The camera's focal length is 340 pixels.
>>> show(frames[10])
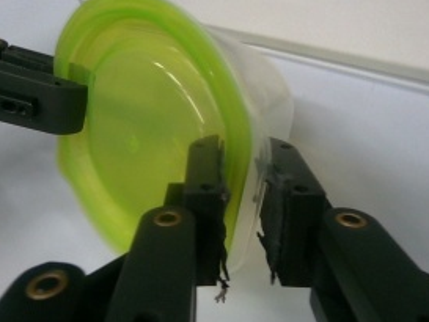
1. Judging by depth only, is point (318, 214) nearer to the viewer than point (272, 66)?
Yep.
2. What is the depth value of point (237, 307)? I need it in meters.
0.148
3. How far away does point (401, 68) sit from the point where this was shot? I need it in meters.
0.171
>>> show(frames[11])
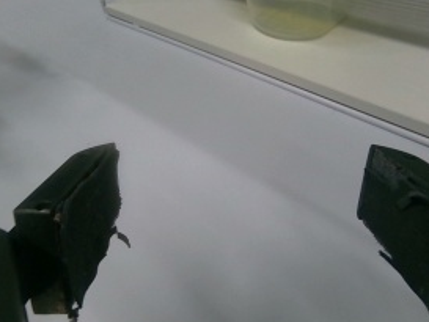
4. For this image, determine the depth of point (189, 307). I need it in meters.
0.158
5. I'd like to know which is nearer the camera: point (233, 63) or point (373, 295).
point (373, 295)
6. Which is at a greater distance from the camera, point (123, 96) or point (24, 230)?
point (123, 96)
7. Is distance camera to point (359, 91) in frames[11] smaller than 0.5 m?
Yep.
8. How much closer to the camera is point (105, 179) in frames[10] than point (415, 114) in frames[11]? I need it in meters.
0.032
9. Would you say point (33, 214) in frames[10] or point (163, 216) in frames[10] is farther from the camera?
point (33, 214) in frames[10]
